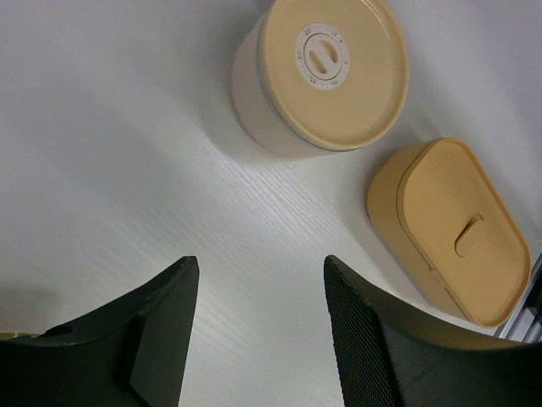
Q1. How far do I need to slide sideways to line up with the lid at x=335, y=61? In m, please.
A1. right by 0.051

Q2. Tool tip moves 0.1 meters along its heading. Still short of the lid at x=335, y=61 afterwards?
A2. yep

